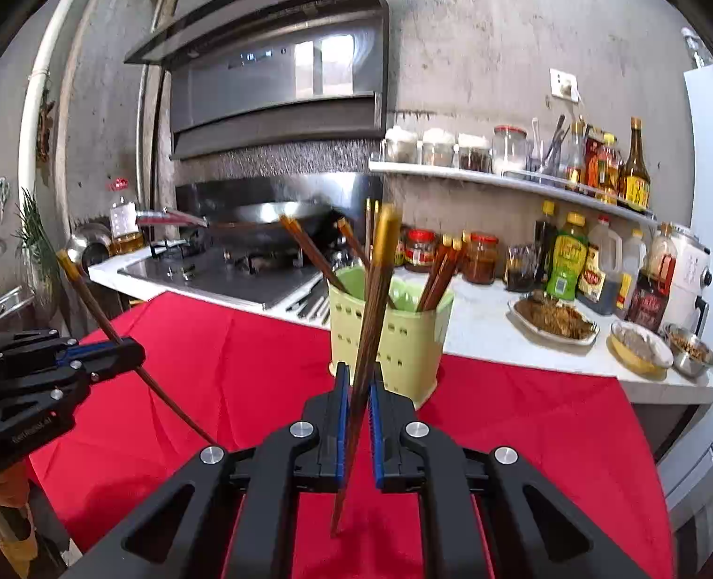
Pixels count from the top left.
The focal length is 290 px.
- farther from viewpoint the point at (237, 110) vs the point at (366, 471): point at (237, 110)
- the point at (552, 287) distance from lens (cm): 66.8
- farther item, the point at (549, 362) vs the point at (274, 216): point at (274, 216)
